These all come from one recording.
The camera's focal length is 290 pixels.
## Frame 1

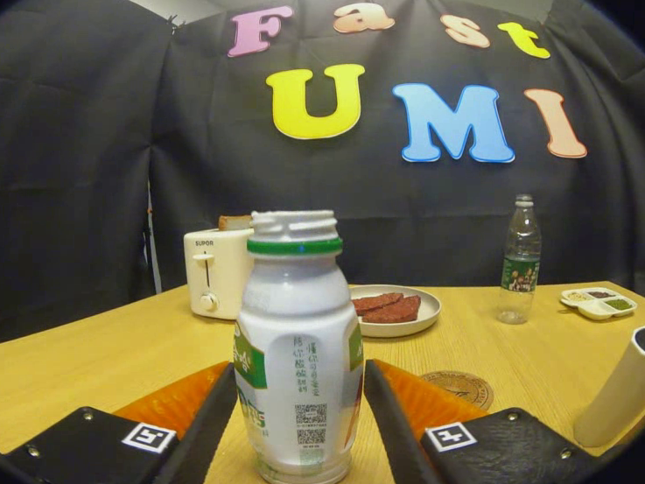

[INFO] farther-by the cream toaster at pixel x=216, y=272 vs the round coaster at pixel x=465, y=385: 20.1 cm
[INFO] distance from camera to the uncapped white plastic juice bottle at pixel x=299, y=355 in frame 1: 9.8 cm
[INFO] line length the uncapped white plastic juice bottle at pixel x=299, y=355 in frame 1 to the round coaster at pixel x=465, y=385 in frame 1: 21.0 cm
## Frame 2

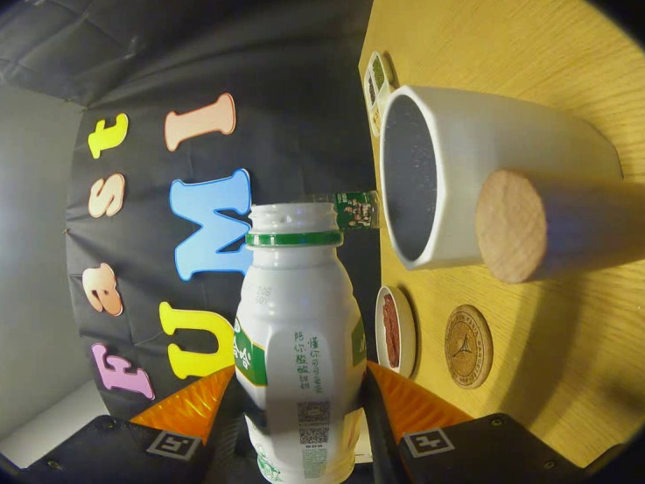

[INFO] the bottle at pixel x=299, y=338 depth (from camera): 9.4 cm
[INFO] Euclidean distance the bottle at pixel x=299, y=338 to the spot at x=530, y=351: 15.3 cm
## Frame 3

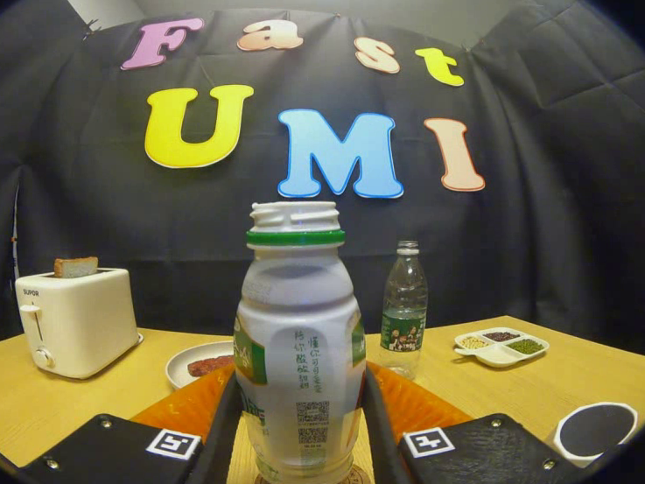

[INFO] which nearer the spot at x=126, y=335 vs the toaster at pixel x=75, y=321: The toaster at pixel x=75, y=321
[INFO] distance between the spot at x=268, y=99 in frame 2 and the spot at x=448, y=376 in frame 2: 87.2 cm
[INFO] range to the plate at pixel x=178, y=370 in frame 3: 26.6 cm
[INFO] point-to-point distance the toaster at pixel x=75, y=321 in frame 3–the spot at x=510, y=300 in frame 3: 101.4 cm
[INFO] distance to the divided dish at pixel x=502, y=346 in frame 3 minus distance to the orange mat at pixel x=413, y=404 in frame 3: 28.1 cm
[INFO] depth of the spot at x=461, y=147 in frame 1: 66.4 cm
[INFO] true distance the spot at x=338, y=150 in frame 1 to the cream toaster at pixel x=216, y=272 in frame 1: 50.5 cm
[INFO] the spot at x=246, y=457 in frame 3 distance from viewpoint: 15.8 cm
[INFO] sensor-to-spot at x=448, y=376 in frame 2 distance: 24.9 cm
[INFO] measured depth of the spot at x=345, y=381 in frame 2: 9.6 cm
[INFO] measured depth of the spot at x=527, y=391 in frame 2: 12.3 cm
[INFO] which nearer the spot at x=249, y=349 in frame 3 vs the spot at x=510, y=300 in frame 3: The spot at x=249, y=349 in frame 3
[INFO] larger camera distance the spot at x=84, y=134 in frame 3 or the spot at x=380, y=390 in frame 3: The spot at x=84, y=134 in frame 3
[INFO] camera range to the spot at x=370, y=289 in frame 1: 45.2 cm
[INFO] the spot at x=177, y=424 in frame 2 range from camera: 6.9 cm
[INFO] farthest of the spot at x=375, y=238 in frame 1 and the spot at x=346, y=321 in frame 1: The spot at x=375, y=238 in frame 1
